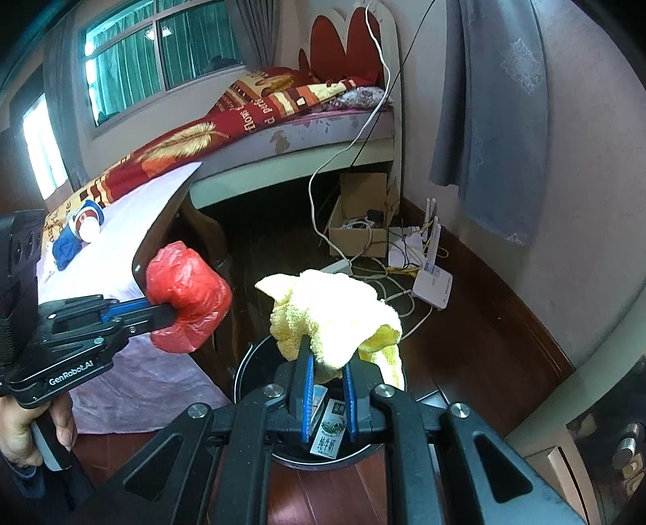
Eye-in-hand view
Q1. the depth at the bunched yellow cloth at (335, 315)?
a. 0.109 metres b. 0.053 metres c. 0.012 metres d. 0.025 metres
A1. a

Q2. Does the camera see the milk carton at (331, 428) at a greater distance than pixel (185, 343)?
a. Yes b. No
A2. a

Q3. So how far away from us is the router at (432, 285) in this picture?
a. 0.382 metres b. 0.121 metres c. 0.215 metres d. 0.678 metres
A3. d

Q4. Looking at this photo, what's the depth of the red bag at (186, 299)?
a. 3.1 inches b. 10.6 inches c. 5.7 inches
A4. c

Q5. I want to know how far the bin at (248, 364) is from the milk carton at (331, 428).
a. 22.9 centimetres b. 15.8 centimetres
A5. a

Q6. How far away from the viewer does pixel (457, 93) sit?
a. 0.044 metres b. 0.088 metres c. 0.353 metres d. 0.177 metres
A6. c

